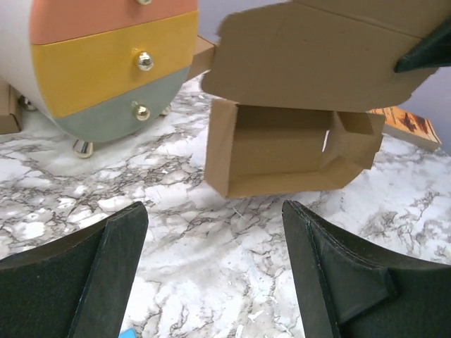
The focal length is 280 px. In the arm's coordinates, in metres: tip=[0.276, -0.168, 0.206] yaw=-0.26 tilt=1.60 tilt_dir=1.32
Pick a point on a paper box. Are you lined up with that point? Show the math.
Paper box: at (10, 110)
Spot straight below the gripper: (175, 310)
Offset right in the image ≈ -0.249 m
Offset up in the image ≈ 0.221 m
Image right, in the arm's axes = (cos(yaw), sin(yaw)) = (cos(-0.26), sin(-0.26)) = (0.966, -0.257)
Image up, in the arm's axes = (-sin(yaw), cos(yaw)) = (0.257, 0.966)
Move = offset right × image right + offset up × image up = -0.249 × (0.966, -0.257) + 0.221 × (0.257, 0.966) = (-0.184, 0.277) m
New position = tip + move = (0.276, -0.168) + (-0.184, 0.277) = (0.092, 0.109) m
Distance to move = √((-0.184)² + 0.277²) = 0.333 m
Lined up (within 0.02 m)? 0.333 ≥ 0.02, so no
